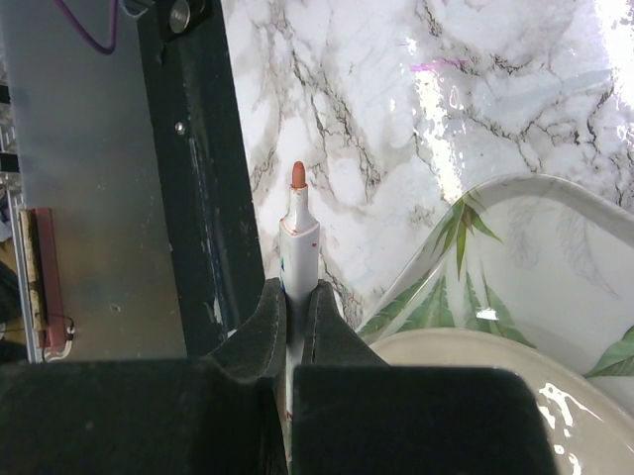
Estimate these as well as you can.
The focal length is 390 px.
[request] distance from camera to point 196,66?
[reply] 35.6 cm.
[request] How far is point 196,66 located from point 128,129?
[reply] 12.9 cm.
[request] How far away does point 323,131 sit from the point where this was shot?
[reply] 28.1 cm.
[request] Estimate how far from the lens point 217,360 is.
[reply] 7.6 cm.
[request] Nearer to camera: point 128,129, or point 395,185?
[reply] Point 395,185.
